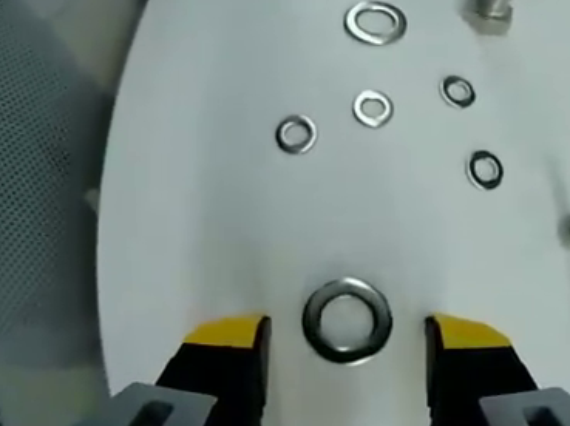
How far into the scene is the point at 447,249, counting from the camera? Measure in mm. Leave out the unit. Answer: 121
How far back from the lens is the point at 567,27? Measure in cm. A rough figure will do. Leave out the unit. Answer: 13
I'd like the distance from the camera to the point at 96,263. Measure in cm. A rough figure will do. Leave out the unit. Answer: 15
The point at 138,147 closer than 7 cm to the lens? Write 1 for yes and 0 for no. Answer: 0
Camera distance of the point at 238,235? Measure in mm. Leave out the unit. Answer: 137
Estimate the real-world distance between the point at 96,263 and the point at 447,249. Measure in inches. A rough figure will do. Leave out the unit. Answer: 7
